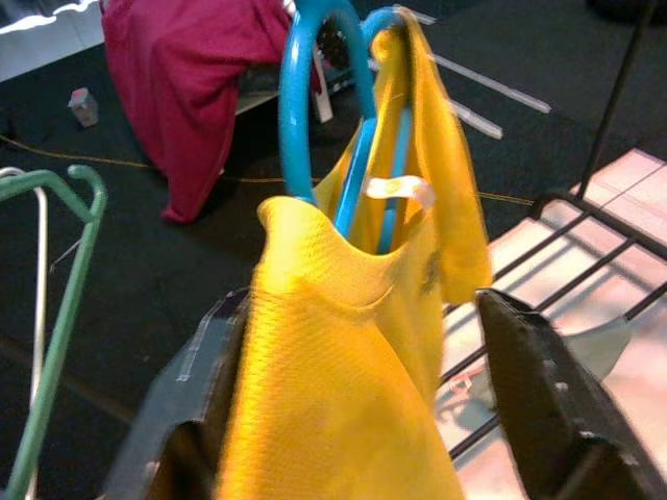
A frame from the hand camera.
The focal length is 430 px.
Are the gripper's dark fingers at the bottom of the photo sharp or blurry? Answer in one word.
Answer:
Blurry
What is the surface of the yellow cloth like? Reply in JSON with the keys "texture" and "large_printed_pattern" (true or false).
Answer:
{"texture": "fine woven or knitted mesh", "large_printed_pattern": false}
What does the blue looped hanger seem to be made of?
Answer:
Plastic or plastic-coated wire
Check the photo: how much farther is the spot at pixel [599, 338] than the spot at pixel [279, 317], in mm? Leave out the unit.
Answer:
730
How far off is the spot at pixel [165, 96] from the yellow fabric at [344, 355], in mm? Leave out the unit.
Answer:
1258
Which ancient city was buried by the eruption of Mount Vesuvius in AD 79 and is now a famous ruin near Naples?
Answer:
The city was Pompeii.
quick check: the spot at pixel [220, 478] or the spot at pixel [165, 96] closer to cam?
Answer:
spot at pixel [220, 478]
